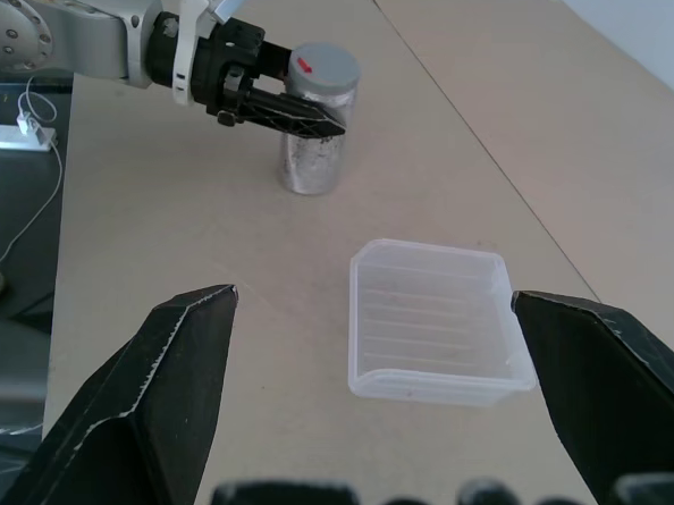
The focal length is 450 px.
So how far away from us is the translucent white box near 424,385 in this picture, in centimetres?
About 28.4 centimetres
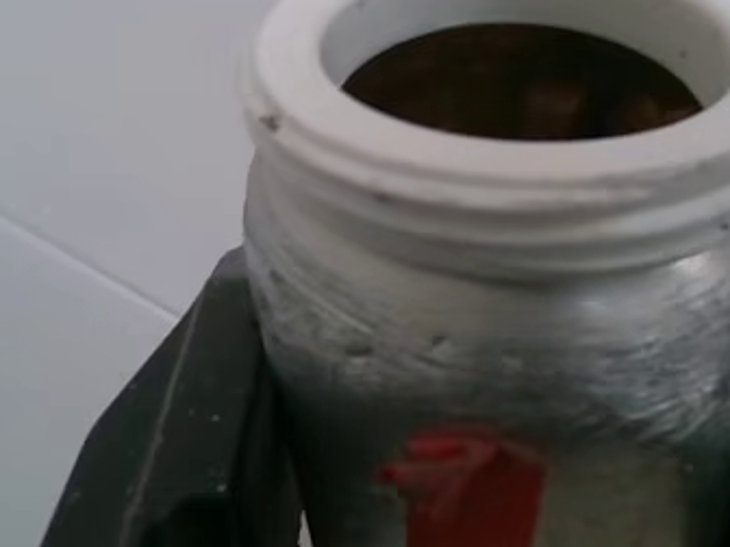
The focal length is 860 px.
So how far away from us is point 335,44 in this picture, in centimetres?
About 6.4 centimetres
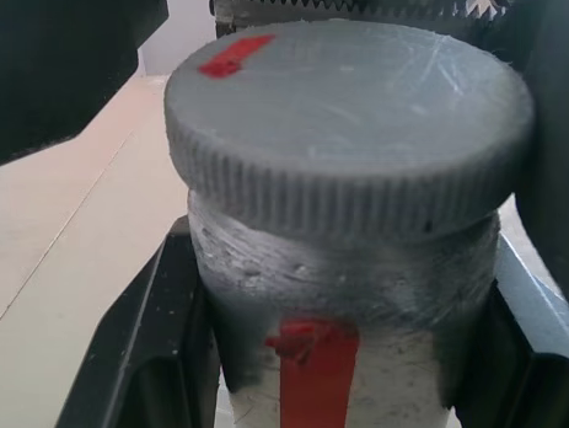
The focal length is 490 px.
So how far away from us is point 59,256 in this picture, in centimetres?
About 37.6 centimetres
